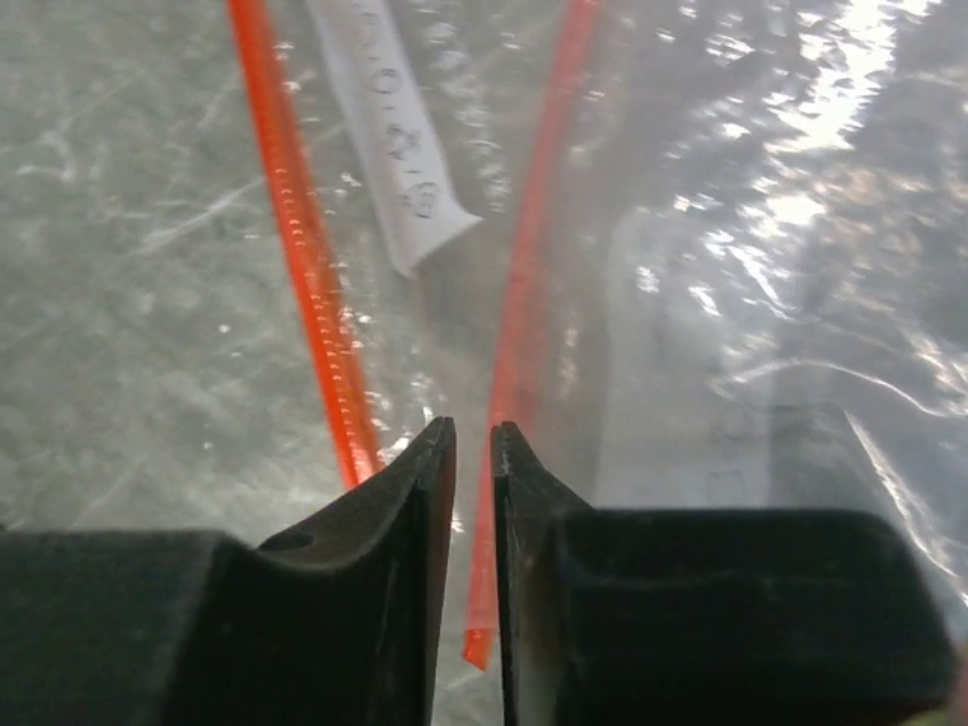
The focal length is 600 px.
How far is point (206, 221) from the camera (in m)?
0.228
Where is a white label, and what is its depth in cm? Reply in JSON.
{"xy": [421, 212], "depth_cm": 21.8}
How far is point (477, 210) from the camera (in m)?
0.216
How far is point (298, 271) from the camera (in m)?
0.222
